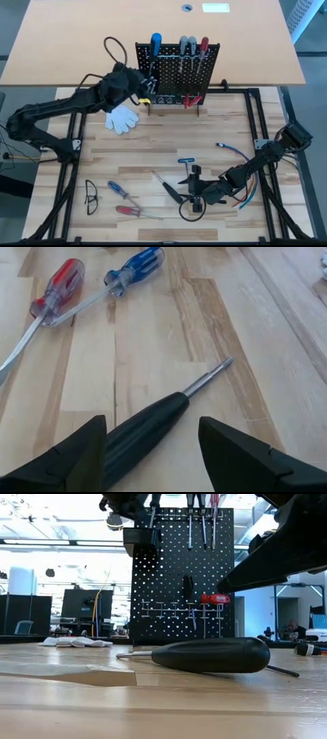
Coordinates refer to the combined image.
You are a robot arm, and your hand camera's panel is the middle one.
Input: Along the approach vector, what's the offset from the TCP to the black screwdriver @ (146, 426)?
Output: roughly 5.6 centimetres
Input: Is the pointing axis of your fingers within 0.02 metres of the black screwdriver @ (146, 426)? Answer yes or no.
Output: no
